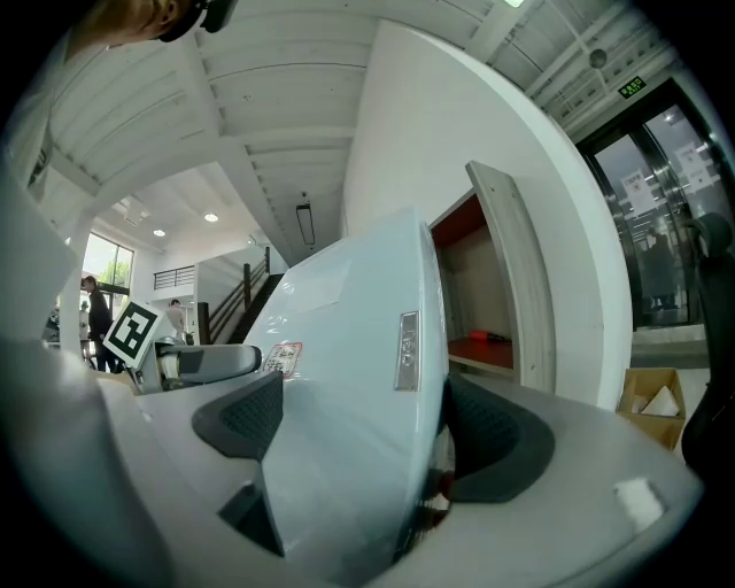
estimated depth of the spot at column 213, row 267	297 centimetres
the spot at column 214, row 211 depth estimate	452 centimetres
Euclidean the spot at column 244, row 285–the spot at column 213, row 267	145 centimetres
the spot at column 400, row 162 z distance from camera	68 centimetres
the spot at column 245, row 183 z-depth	165 centimetres
